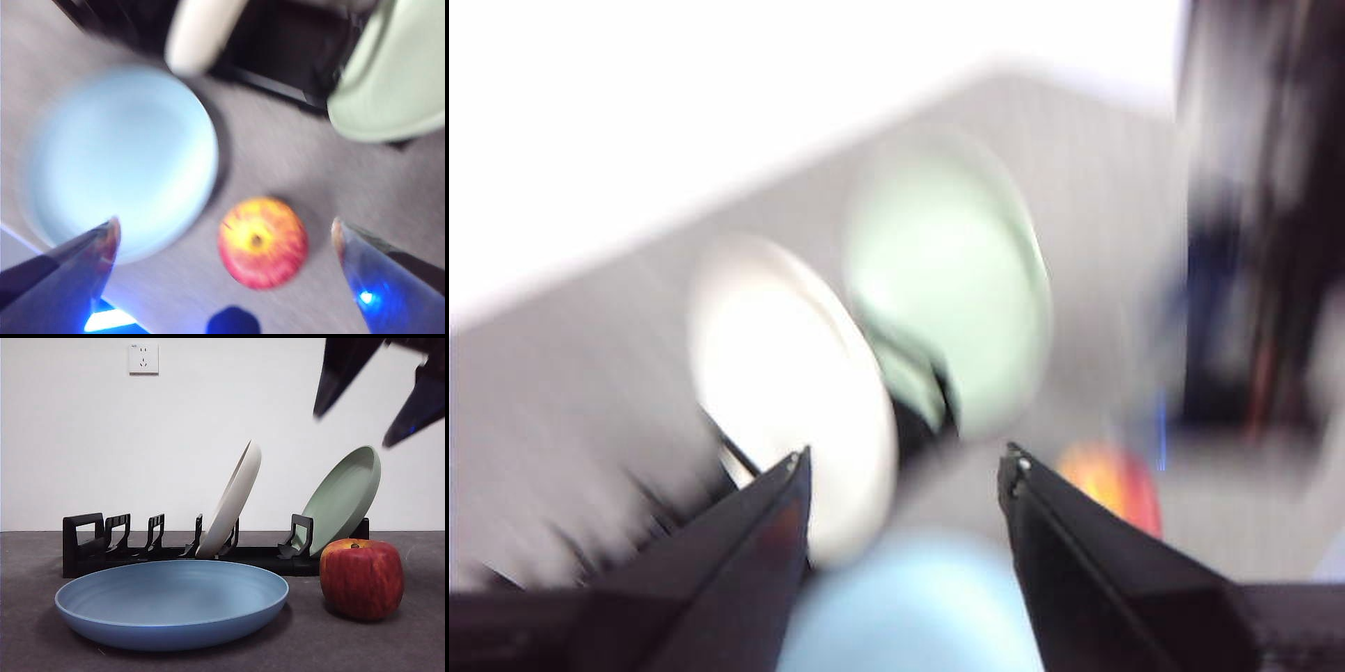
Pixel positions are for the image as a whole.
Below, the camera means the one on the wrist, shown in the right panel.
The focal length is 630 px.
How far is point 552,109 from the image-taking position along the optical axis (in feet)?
2.26

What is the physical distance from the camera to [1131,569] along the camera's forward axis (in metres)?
0.08

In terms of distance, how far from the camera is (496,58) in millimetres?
632

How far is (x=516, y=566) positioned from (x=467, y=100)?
18.07 inches

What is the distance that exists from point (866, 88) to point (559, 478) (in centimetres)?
68.8

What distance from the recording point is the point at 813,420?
46.0 cm

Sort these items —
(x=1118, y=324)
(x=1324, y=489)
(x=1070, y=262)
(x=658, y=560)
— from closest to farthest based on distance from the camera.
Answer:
(x=658, y=560) < (x=1324, y=489) < (x=1118, y=324) < (x=1070, y=262)

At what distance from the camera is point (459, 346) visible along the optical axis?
677mm

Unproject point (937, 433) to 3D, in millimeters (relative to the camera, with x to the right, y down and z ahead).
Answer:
(24, 78, 512)

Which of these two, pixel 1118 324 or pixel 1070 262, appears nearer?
pixel 1118 324

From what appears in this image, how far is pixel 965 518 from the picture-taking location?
1.596ft

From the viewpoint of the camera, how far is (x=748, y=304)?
476 mm

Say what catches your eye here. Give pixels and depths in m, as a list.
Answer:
- blue plate (912, 609): 0.433 m

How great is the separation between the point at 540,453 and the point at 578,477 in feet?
0.17

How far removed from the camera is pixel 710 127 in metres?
0.82

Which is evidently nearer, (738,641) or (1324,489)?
(738,641)

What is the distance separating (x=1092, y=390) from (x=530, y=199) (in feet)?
2.10

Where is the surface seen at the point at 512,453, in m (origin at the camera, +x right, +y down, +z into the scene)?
(-0.350, 0.103, 0.567)
